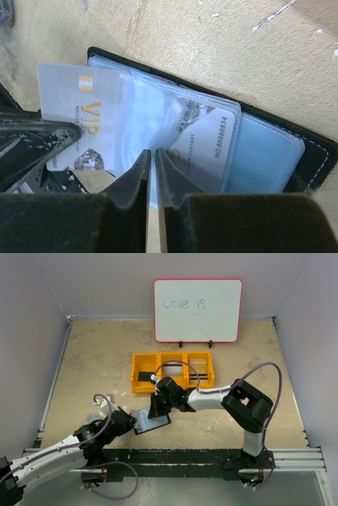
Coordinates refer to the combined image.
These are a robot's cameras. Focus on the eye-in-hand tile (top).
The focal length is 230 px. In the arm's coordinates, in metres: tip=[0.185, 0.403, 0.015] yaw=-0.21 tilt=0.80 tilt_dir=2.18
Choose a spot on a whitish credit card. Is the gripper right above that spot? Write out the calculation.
Whitish credit card: pixel (81, 113)
Spot straight below the gripper: (162, 148)
Offset right in the image ≈ -0.049 m
Offset up in the image ≈ 0.022 m
Image right, in the arm's axes = (cos(yaw), sin(yaw)) = (cos(-0.21), sin(-0.21)) = (0.978, -0.208)
Image up, in the arm's axes = (-sin(yaw), cos(yaw)) = (0.208, 0.978)
Move = offset right × image right + offset up × image up = -0.049 × (0.978, -0.208) + 0.022 × (0.208, 0.978) = (-0.043, 0.032) m
Goal = tip + move = (0.185, 0.403) + (-0.043, 0.032) = (0.142, 0.435) m
Length of the move = √((-0.043)² + 0.032²) = 0.054 m
Lined up (within 0.02 m)? 0.054 ≥ 0.02, so no
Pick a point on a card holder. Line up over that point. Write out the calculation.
Card holder: pixel (316, 152)
Spot straight below the gripper: (162, 148)
Offset right in the image ≈ 0.084 m
Offset up in the image ≈ 0.025 m
Image right, in the arm's axes = (cos(yaw), sin(yaw)) = (cos(-0.21), sin(-0.21)) = (0.978, -0.208)
Image up, in the arm's axes = (-sin(yaw), cos(yaw)) = (0.208, 0.978)
Move = offset right × image right + offset up × image up = 0.084 × (0.978, -0.208) + 0.025 × (0.208, 0.978) = (0.087, 0.007) m
Goal = tip + move = (0.185, 0.403) + (0.087, 0.007) = (0.272, 0.410) m
Length of the move = √(0.087² + 0.007²) = 0.087 m
Lined up already (within 0.02 m)? 0.087 ≥ 0.02, so no
